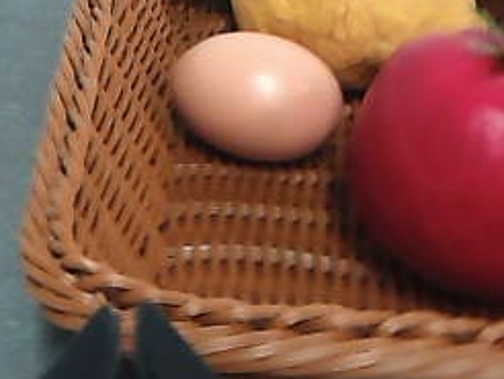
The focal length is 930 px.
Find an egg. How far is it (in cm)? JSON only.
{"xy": [257, 97], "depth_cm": 30.8}
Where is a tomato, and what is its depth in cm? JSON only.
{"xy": [502, 158], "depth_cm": 23.6}
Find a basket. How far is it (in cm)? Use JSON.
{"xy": [250, 253], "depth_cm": 29.2}
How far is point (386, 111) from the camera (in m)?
0.262
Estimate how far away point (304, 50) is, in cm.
32.2
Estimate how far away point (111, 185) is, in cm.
26.8
